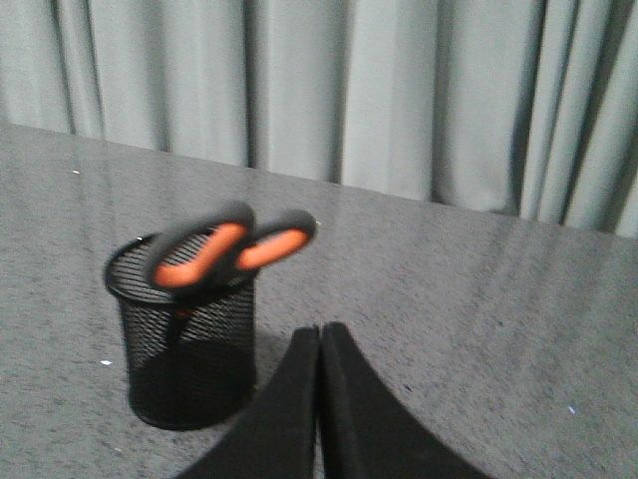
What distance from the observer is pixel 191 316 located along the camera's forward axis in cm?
26.3

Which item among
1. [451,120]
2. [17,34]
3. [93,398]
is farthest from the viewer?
[17,34]

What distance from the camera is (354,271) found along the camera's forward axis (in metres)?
0.476

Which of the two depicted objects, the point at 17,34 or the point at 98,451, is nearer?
the point at 98,451

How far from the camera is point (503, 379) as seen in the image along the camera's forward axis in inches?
13.78

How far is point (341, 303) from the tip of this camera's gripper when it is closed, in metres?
0.309

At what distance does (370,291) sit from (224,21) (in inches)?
17.82

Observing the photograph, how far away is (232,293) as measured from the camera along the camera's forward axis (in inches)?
10.68

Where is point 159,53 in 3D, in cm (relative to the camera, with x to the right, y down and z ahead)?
(-25.4, -27.3, 76.4)

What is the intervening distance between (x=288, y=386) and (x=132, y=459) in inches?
9.32

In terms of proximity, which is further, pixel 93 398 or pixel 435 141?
pixel 435 141

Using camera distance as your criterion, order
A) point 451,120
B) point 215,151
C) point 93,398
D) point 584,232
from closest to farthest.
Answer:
1. point 93,398
2. point 584,232
3. point 451,120
4. point 215,151

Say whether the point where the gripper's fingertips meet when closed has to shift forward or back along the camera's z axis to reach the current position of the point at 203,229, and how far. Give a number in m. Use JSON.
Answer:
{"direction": "forward", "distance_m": 0.074}

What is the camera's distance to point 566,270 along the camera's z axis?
0.502 meters

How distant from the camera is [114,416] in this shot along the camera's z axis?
301mm

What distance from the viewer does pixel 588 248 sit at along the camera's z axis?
0.551m

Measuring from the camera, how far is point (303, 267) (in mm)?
477

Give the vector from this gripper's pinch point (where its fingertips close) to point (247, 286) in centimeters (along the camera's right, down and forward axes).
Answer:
(-4.4, 0.2, 16.7)

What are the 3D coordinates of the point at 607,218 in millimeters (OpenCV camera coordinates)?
(354, -14, 613)

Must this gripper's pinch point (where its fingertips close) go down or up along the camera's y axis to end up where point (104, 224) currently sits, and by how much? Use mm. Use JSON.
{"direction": "up", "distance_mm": 37}

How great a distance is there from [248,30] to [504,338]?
546 millimetres

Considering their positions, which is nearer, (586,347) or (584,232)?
(586,347)

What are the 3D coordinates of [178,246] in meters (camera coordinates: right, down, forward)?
(-0.058, 0.007, 0.199)

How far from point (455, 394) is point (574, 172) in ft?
1.309

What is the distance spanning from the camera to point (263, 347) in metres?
0.367

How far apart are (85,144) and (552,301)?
72.1 centimetres

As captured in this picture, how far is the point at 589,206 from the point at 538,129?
115mm
